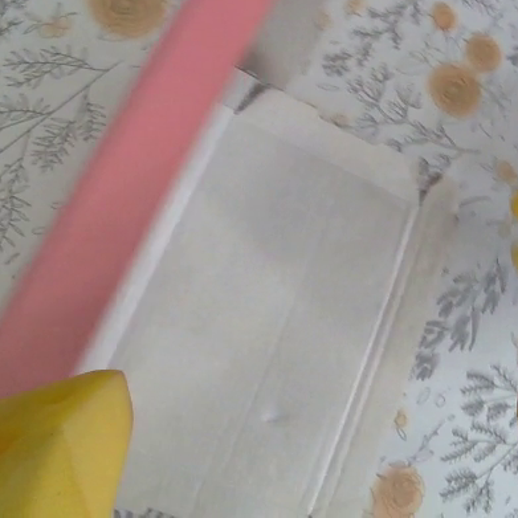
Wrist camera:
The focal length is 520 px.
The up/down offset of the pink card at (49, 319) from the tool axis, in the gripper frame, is 0.9 inches down.
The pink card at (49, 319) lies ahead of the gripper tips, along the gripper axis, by 1.9 inches.
